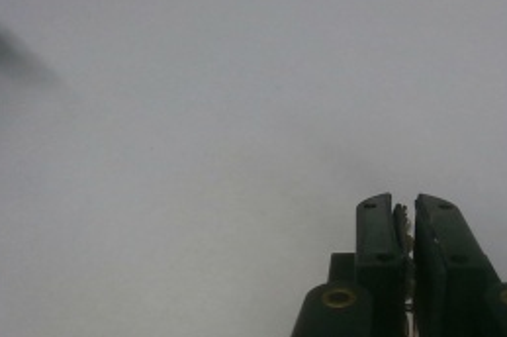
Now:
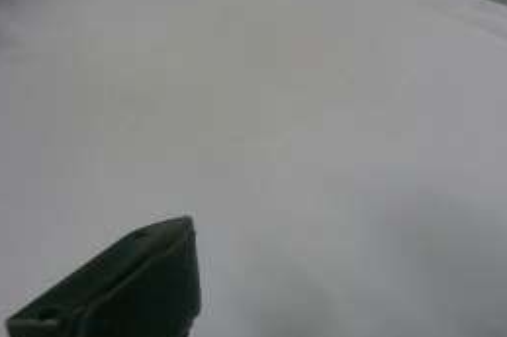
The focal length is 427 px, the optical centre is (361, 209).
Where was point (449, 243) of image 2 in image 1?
out of view
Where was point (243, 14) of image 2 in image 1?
[286, 215]
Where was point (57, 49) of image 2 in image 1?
[24, 249]
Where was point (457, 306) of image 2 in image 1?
out of view
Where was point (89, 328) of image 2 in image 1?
on the gripper
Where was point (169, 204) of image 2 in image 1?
out of view
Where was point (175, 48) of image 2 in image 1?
[197, 273]
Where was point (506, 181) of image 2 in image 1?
out of view
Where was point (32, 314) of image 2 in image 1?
on the gripper
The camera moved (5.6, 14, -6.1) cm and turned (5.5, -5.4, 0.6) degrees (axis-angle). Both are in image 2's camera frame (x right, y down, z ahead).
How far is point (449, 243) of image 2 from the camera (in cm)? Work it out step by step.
Same point in image 1: out of view, so can't triangulate
Depth by eye ~ 14.7 cm
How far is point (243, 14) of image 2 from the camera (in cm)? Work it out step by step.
Same point in image 1: (286, 215)
Lens distortion: small
With the camera's turn undone = (286, 215) rotated by (-5.5, 5.4, -0.6) degrees = (327, 256)
Parallax in y = 256 - 14 = 242 px
Pixels from centre = 256 - 209 = 47 px
Depth = (focal length * move down - pixels from centre * move ahead) / parallax = (427 * 14 - 47 * (-6.1)) / 242 = (5978 - (-286.7)) / 242 = 6264.7 / 242 = 25.9 cm
